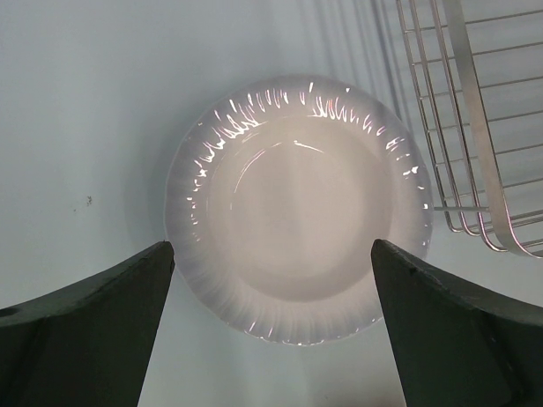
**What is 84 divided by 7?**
84 divided by 7 is 12.

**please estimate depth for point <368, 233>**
Relative to the camera, point <368, 233> sits at a depth of 29.2 centimeters.

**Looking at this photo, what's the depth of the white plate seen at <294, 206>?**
The distance between the lens and the white plate seen at <294, 206> is 29.3 centimeters.

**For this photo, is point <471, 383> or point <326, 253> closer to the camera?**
Of the two, point <471, 383> and point <326, 253>, the one nearest the camera is point <471, 383>.

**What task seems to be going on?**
Moving a plate to or from a rack

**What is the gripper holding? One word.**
Nothing

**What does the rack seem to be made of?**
The rack seems to be made of shiny metal wire.

